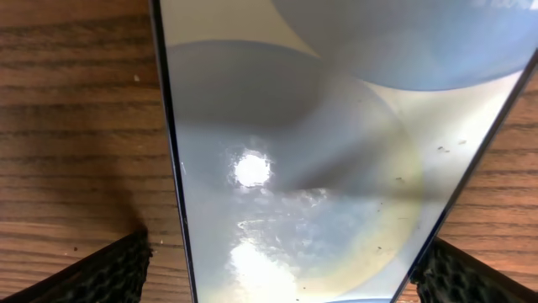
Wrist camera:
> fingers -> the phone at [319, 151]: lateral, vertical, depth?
Right by 1.4 centimetres; up by 4.0 centimetres; back by 0.5 centimetres
